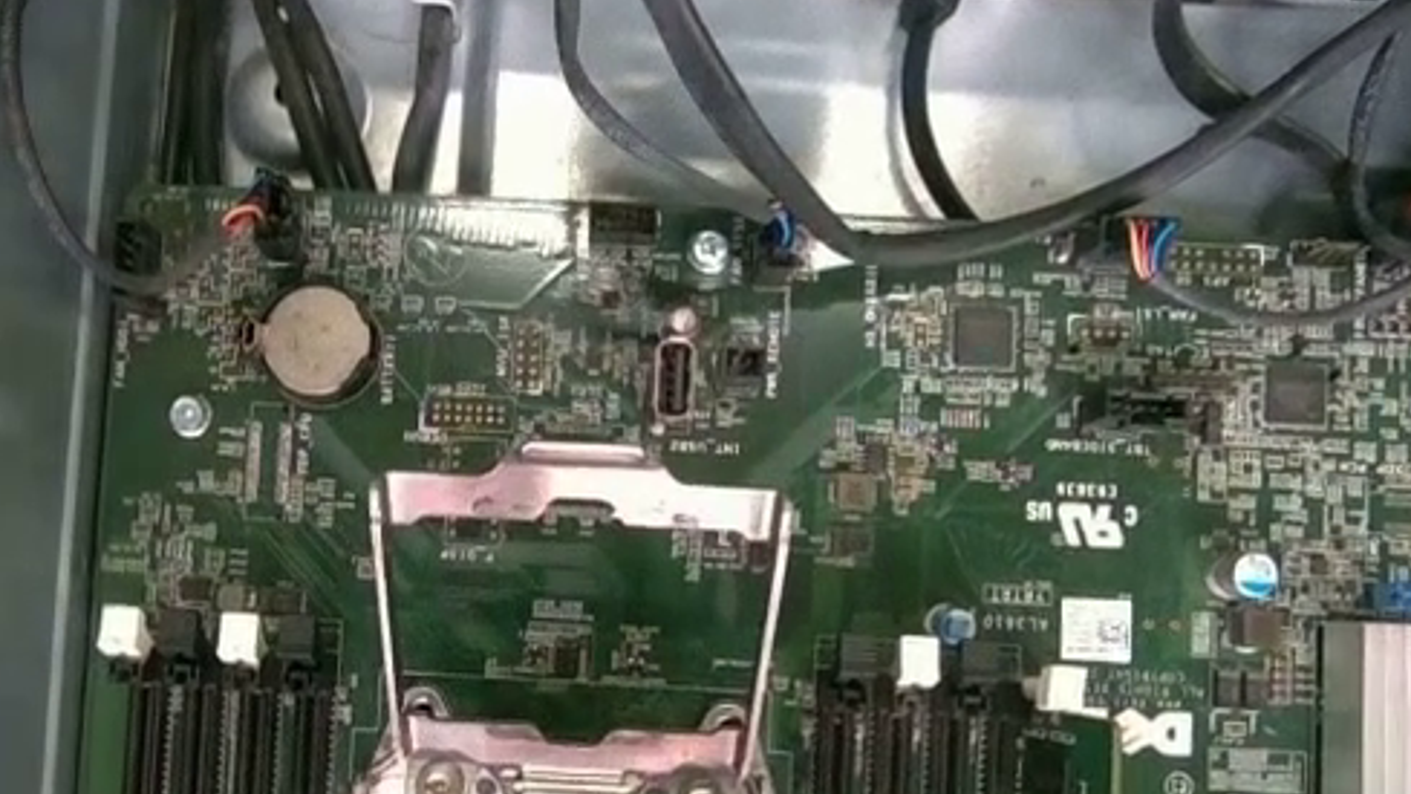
Which direction, right or left, would you tug the coin battery located at (313, 345) to get it nearer the middle of the image?
A) right B) left
A)
Would cropping away the left half of the photo leave the coin battery located at (313, 345) in it?
A) no B) yes
A)
